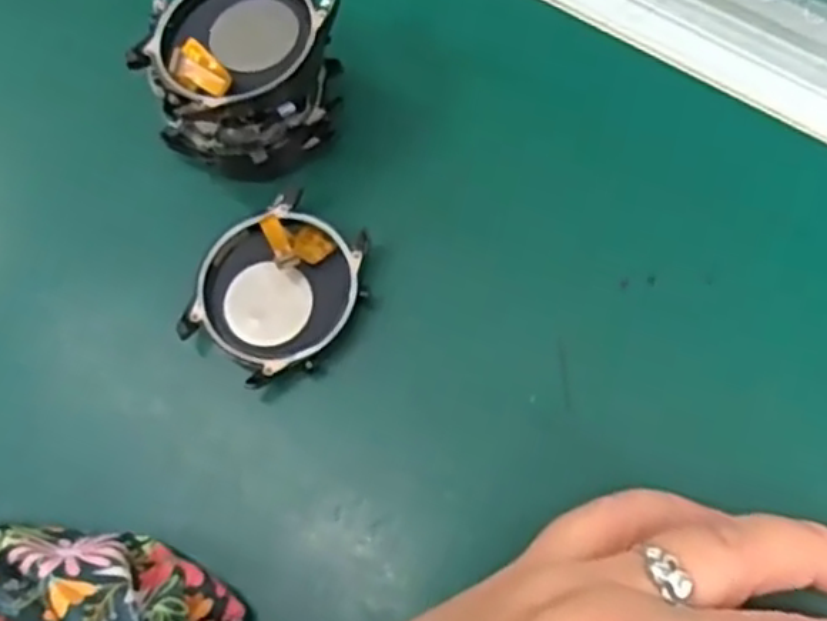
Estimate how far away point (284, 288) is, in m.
0.248
